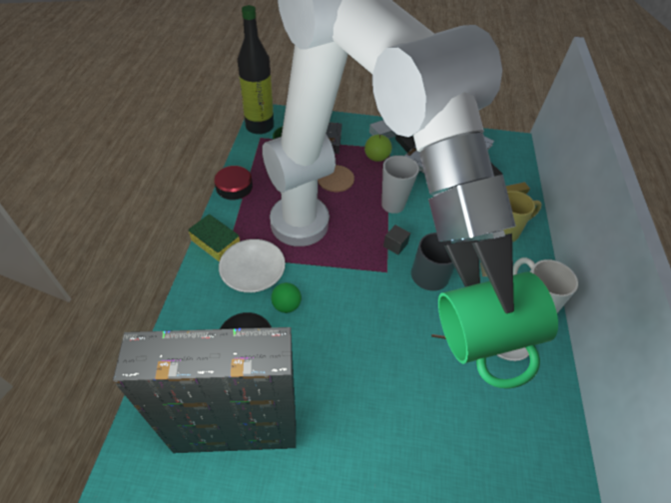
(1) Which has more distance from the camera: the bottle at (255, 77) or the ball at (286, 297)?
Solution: bottle
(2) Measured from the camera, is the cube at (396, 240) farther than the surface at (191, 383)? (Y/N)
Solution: Y
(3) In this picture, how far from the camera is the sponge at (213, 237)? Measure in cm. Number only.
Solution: 93.1
